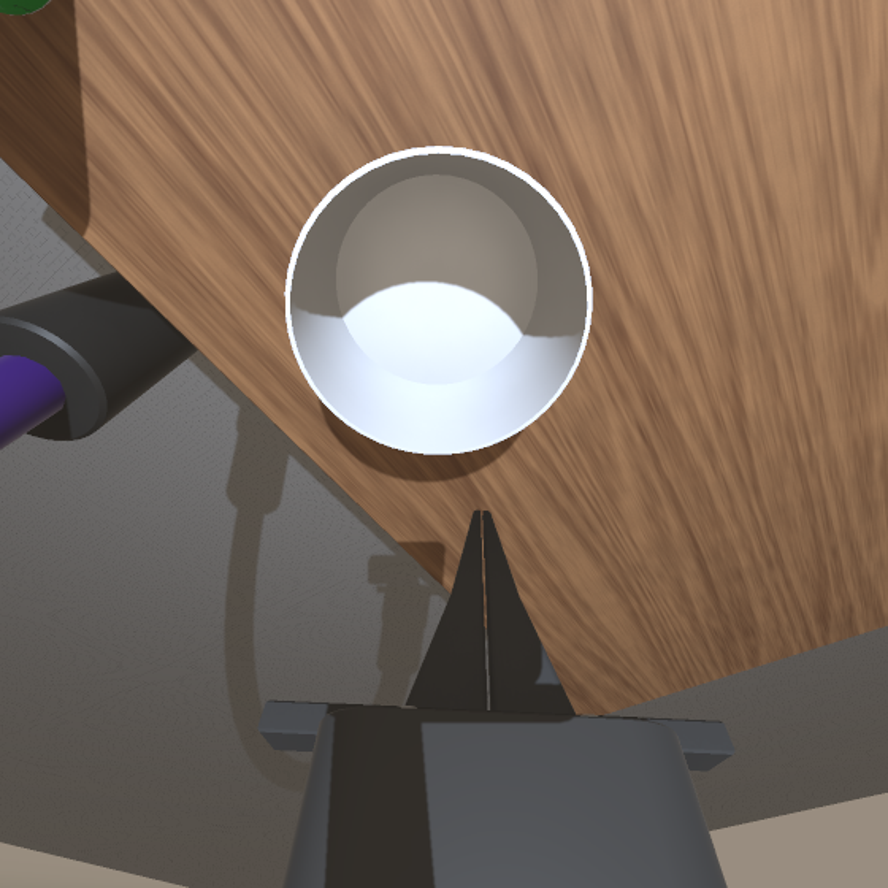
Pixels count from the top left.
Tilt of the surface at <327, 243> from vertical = 9°
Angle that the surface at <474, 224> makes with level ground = 0°
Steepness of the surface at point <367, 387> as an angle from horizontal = 83°
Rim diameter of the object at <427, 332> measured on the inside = 6 inches
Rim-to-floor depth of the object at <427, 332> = 3 inches
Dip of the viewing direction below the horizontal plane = 57°
